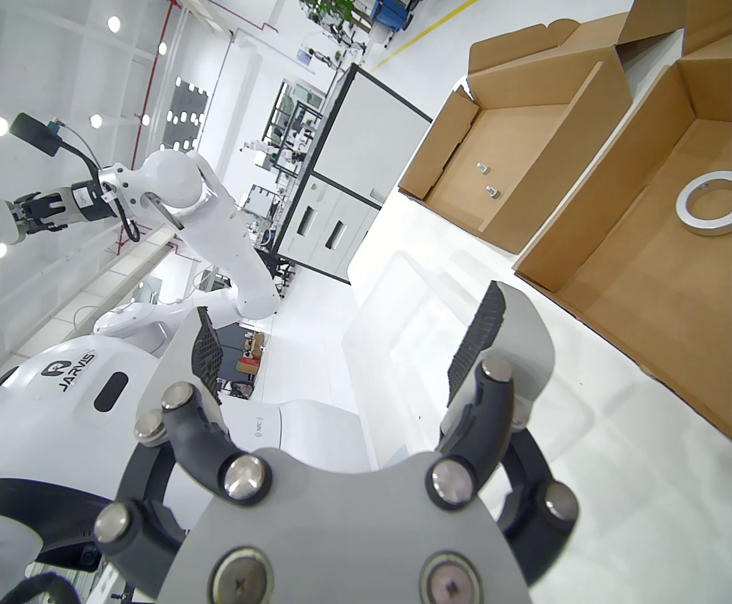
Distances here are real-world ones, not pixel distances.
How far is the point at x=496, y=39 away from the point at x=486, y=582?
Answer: It's about 0.710 metres.
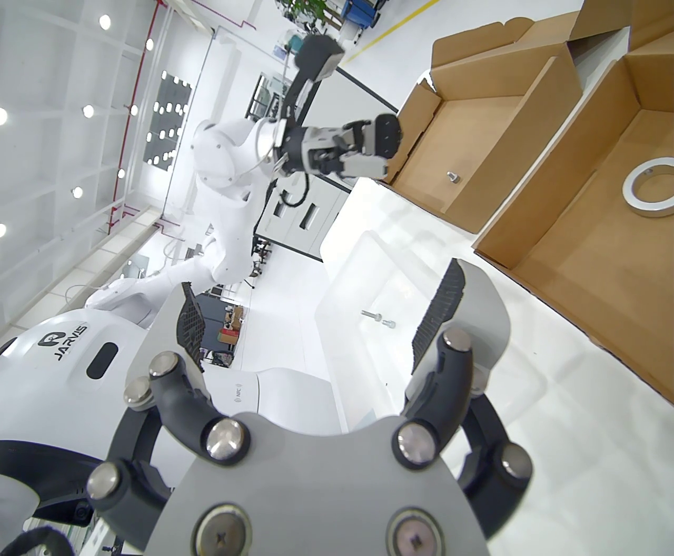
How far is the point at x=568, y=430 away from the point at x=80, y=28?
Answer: It's about 5.849 metres.
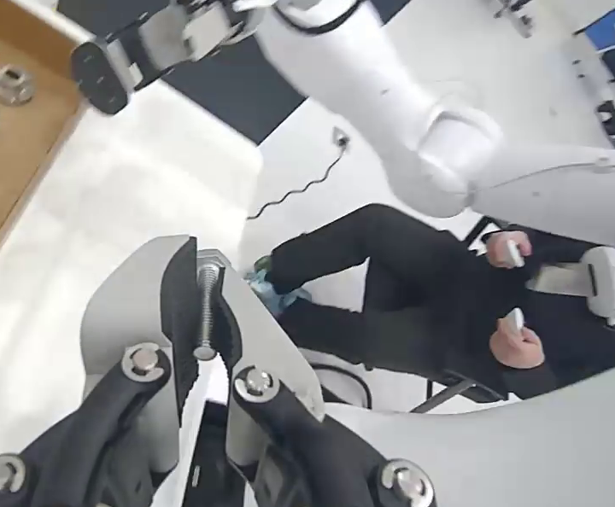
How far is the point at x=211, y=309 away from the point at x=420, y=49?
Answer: It's about 3.654 metres.
